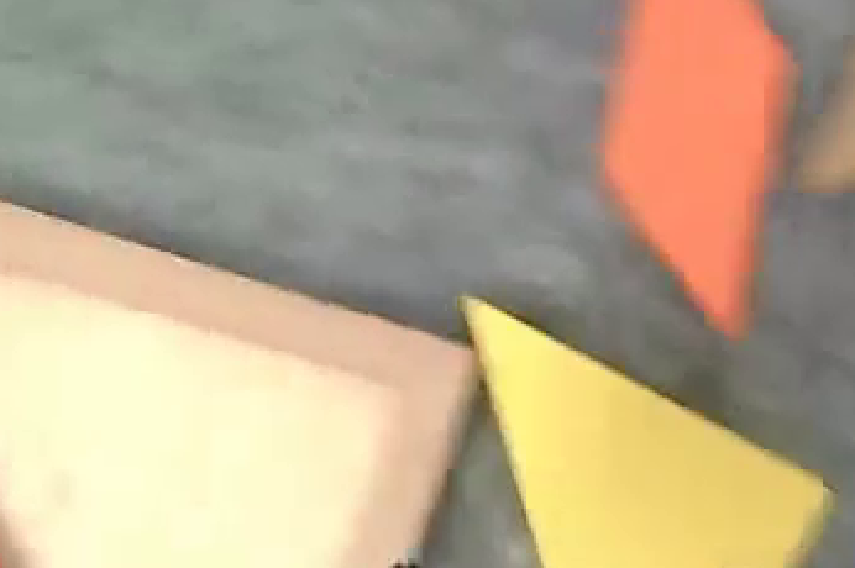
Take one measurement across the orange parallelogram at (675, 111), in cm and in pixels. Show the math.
Actual span ≈ 3.1 cm
Edges: (609, 99), (787, 132)
Span in pixels = √((787 - 609)² + (132 - 99)²) = 181 px
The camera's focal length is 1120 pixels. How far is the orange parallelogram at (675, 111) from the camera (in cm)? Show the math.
Distance from the camera = focal length · actual span / span in pixels = 1120 · 3.1 / 181 = 19.2 cm
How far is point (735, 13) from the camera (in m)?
0.188
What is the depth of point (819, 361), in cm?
19.3
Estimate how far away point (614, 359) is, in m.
0.193
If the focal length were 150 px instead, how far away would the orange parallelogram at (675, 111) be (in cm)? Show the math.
Distance from the camera = focal length · actual span / span in pixels = 150 · 3.1 / 181 = 2.6 cm
